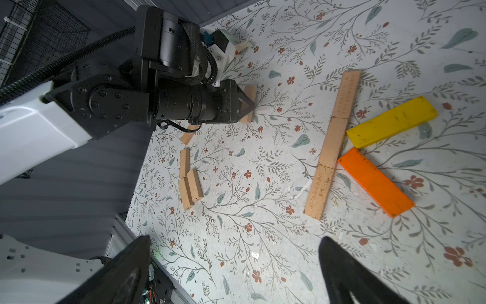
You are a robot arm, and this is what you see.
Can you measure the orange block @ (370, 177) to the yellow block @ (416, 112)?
Between the orange block @ (370, 177) and the yellow block @ (416, 112), the distance is 95 millimeters.
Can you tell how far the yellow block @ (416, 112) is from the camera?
The z-distance from the camera to the yellow block @ (416, 112) is 217 millimeters.
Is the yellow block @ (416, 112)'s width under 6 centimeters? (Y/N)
Y
